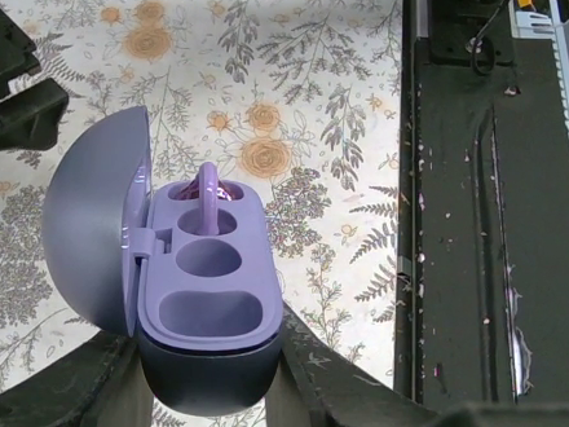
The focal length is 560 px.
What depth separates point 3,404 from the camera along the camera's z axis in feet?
0.230

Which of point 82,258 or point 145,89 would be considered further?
point 145,89

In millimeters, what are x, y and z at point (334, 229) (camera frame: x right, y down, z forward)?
(36, 13, 433)

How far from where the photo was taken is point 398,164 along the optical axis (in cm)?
46.5

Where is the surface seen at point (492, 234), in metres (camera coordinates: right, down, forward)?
(0.153, 0.017, 0.435)

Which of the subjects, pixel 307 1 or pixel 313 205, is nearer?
pixel 313 205

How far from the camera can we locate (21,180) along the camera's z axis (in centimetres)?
44.1

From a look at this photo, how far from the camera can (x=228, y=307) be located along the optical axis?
0.338 feet

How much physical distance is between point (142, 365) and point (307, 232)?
33.2 cm

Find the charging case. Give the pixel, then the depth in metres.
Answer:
(242, 312), 0.103 metres

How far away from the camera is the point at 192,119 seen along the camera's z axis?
47.9 centimetres

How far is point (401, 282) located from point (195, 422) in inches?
6.94

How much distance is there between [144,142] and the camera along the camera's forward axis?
11.4cm

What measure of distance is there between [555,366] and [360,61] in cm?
29.6

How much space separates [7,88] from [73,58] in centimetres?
17.7

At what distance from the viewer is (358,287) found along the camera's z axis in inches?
16.14

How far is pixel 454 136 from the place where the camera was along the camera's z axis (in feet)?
1.573

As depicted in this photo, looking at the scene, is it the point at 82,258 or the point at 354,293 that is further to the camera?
the point at 354,293

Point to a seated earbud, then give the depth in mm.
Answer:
(207, 189), 123 mm
